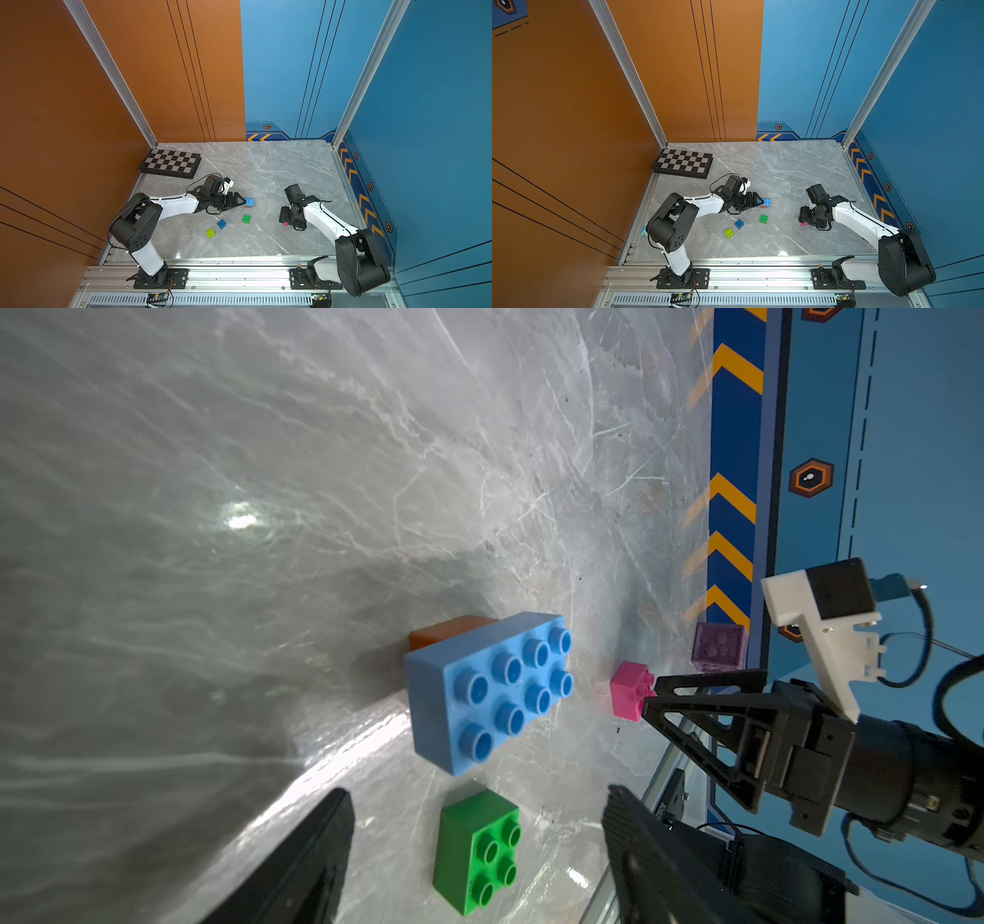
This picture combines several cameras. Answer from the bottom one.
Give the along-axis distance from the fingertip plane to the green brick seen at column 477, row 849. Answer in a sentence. The approach depth from the fingertips to the green brick seen at column 477, row 849 is about 21 millimeters.
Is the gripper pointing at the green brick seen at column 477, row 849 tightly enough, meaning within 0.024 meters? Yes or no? no
